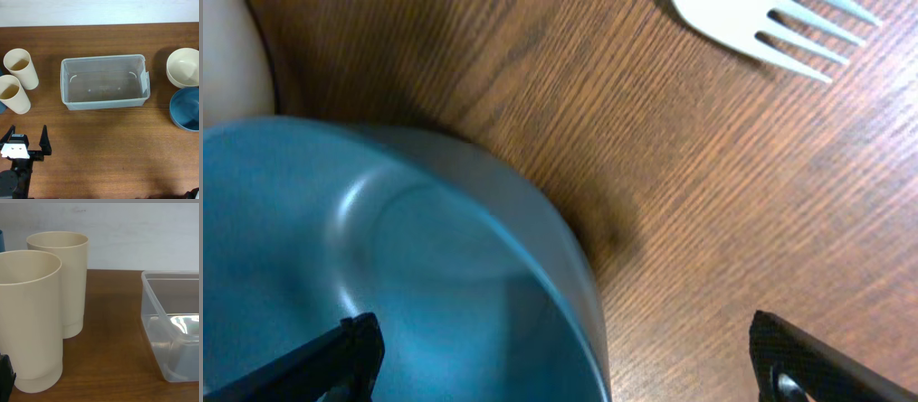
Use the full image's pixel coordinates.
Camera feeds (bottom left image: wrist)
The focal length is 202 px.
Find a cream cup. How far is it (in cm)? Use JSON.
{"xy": [24, 318], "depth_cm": 19.1}
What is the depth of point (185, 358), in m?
0.25
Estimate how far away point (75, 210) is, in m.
0.55
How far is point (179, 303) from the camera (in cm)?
42.1
